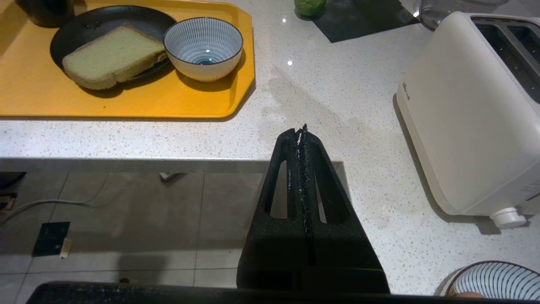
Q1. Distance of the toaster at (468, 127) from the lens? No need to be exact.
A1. ~0.30 m

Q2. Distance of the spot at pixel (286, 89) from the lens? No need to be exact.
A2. ~0.45 m

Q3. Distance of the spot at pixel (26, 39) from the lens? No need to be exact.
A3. ~0.45 m

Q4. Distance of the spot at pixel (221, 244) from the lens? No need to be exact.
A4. ~1.12 m

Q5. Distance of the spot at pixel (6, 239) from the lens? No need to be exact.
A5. ~1.04 m

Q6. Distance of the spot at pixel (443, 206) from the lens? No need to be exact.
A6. ~0.34 m

